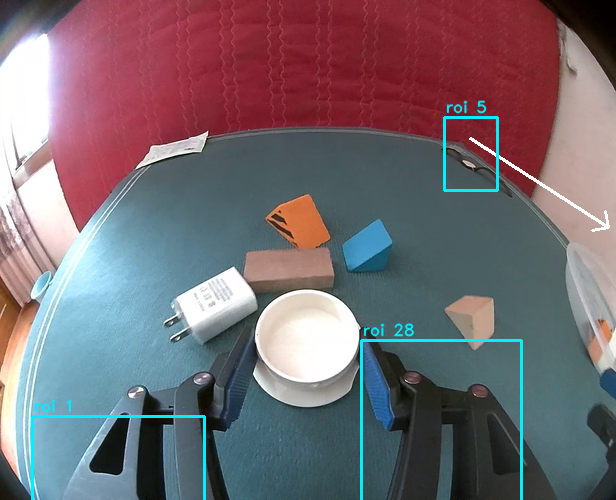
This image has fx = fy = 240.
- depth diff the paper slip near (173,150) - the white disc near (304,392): 26 cm
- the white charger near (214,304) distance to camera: 13 cm
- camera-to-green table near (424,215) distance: 23 cm
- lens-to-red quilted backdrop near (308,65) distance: 36 cm
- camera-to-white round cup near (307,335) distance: 11 cm
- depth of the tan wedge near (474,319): 12 cm
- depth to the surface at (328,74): 38 cm
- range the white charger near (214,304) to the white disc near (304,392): 7 cm
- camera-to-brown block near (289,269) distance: 16 cm
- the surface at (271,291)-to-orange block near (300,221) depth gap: 3 cm
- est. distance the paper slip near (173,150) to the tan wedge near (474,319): 52 cm
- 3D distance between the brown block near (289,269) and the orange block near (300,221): 5 cm
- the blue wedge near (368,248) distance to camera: 17 cm
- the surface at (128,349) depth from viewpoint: 12 cm
